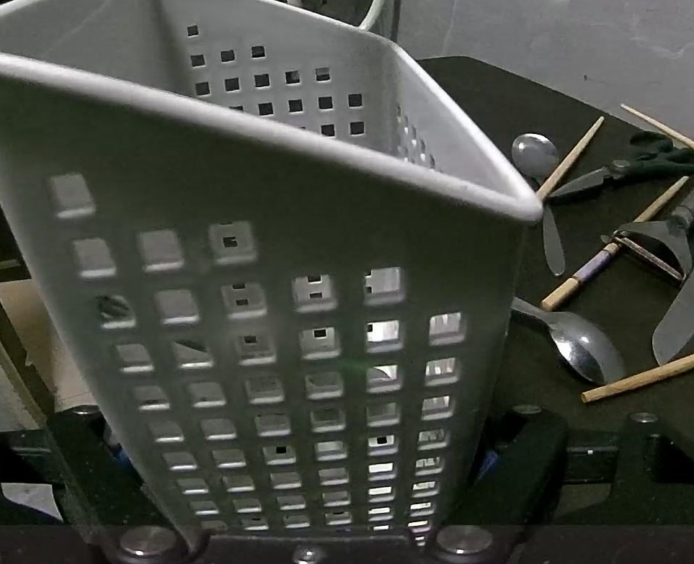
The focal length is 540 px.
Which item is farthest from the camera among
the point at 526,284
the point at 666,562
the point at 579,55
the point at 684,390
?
the point at 579,55

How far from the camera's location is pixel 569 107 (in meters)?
0.503

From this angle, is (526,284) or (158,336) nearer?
(158,336)

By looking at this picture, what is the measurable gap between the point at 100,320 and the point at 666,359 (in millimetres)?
250

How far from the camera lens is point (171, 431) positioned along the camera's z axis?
0.099 meters

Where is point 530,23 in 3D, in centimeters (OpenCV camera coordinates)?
(21.7, -29.6, 54.9)

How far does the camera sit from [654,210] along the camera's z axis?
0.333 meters

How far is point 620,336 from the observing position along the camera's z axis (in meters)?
0.245

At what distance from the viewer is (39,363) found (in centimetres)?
122.3

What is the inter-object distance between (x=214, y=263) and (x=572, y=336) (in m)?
0.206

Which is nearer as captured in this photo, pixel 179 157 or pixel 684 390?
pixel 179 157

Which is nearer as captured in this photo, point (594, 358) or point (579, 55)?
point (594, 358)

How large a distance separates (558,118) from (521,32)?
162 mm

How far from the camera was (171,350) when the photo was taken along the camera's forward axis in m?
0.087

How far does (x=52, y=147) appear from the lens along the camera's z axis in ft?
0.209

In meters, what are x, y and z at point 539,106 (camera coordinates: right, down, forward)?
(0.198, -0.176, 0.504)

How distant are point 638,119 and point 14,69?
54.1 centimetres

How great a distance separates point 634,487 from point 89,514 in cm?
8.1

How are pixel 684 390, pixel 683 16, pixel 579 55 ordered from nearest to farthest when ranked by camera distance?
1. pixel 684 390
2. pixel 683 16
3. pixel 579 55

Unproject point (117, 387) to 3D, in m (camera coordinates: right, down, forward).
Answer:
(-0.041, 0.020, 0.091)

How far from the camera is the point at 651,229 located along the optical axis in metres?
0.295

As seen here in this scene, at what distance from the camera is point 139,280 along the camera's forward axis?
3.07 inches

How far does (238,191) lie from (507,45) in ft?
2.088
